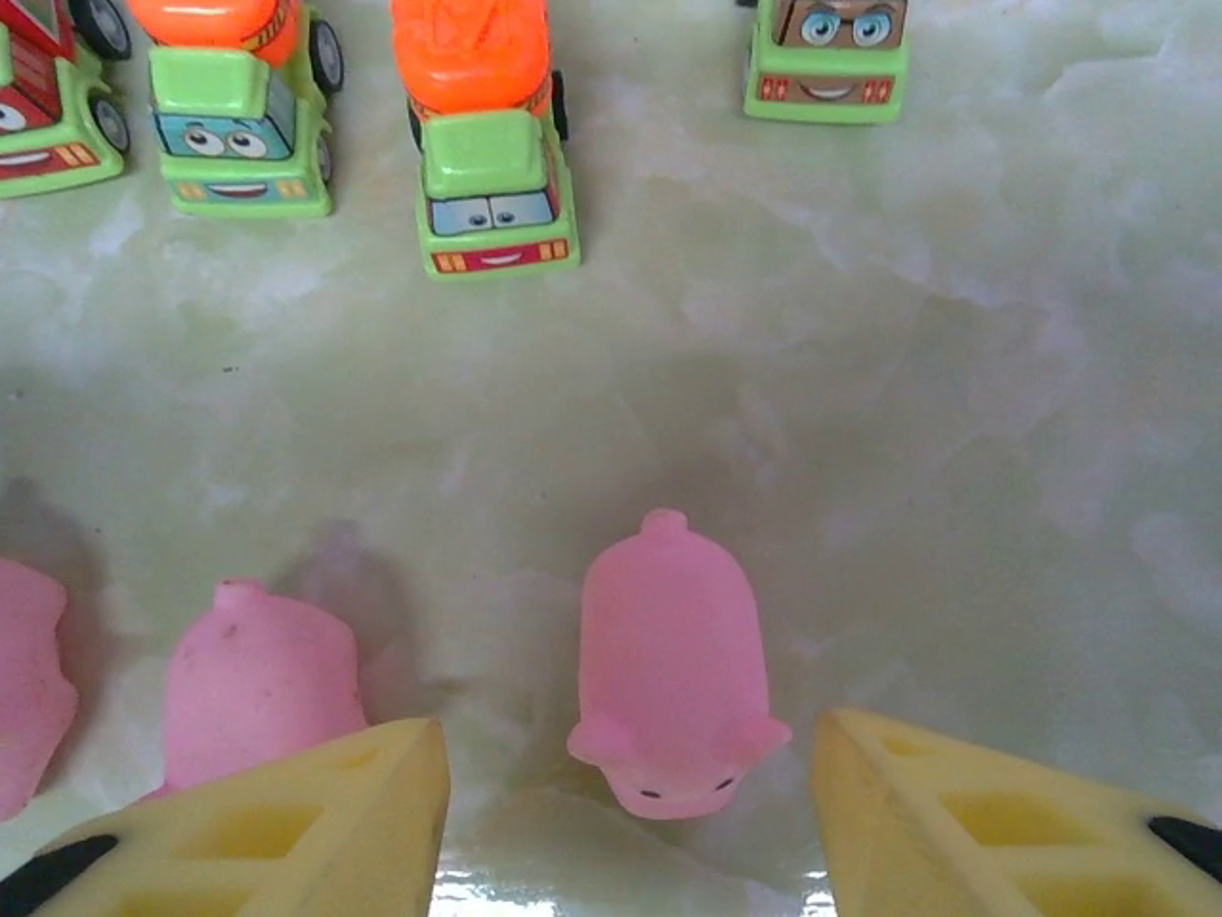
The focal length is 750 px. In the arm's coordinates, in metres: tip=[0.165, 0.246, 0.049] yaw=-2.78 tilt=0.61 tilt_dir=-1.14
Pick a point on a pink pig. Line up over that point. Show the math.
Pink pig: at (673, 669)
Where the gripper would land: (636, 726)
Gap right in the picture ≈ 0.005 m
Gap up in the picture ≈ 0.009 m
Picture right, in the arm's axes = (cos(yaw), sin(yaw)) = (cos(-2.78), sin(-2.78)) = (-0.935, -0.354)
Picture up, in the arm's axes = (-sin(yaw), cos(yaw)) = (0.354, -0.935)
Move = gap right × picture right + gap up × picture up = 0.005 × (-0.935, -0.354) + 0.009 × (0.354, -0.935) = (-0.001, -0.010) m
New position = tip + move = (0.165, 0.246) + (-0.001, -0.010) = (0.164, 0.236) m
Length of the move = √((-0.001)² + (-0.010)²) = 0.010 m
Already lined up (within 0.02 m)? 0.010 < 0.02, so yes
